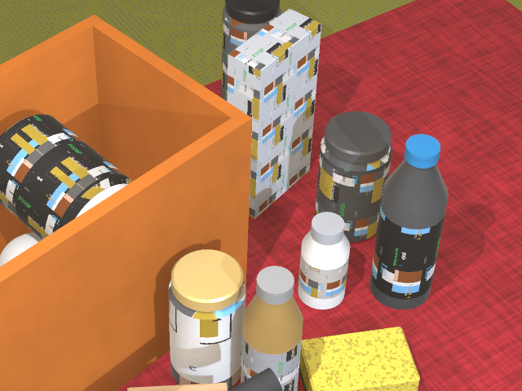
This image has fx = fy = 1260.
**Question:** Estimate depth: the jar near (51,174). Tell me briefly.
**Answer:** Approximately 1.055 m.

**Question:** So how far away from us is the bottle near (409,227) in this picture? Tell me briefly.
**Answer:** 1.119 m, roughly.

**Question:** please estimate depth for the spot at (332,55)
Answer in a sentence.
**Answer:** That's 1.472 m.

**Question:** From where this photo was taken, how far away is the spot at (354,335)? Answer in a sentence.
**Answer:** It's 1.129 m away.

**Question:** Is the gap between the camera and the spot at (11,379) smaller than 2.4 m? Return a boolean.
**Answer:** True

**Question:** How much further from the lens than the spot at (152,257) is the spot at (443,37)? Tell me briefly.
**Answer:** Estimated 0.456 m.

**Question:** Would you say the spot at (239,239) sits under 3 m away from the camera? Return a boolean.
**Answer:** True

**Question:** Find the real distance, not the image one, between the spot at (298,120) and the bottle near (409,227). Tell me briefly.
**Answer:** 0.193 m

